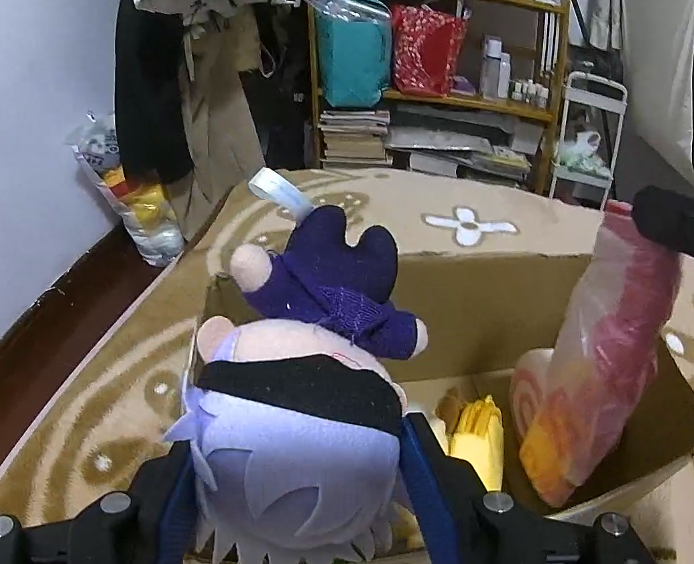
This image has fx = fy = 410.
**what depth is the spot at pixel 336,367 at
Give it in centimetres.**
Its depth is about 10.3 centimetres.

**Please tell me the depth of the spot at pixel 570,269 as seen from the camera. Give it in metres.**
Approximately 0.231 metres.

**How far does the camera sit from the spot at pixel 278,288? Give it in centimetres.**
The spot at pixel 278,288 sits about 11.9 centimetres away.

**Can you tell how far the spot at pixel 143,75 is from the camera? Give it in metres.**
About 0.806 metres.

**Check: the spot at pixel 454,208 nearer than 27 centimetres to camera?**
Nope

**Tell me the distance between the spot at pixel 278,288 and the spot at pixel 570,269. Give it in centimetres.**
I get 19.5 centimetres.

